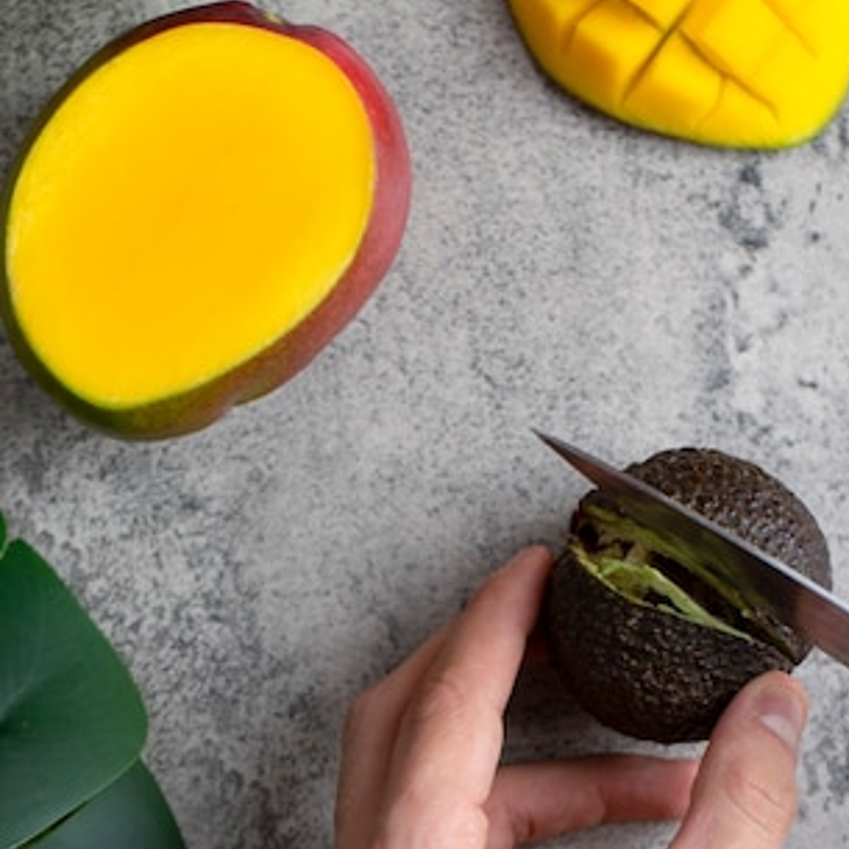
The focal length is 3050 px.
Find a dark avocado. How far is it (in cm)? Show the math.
Location: (672, 608)
Edge pixels: (594, 716), (764, 471)
Size in the image = sqrt((764 - 594)^2 + (716 - 471)^2) = 298 px
True size: about 6.5 cm
Distance from the camera = focal length * true size / size in the image = 3050 * 6.5 / 298 = 66.5 cm
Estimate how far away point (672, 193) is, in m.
0.757
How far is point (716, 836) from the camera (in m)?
0.635
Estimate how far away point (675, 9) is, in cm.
73.8
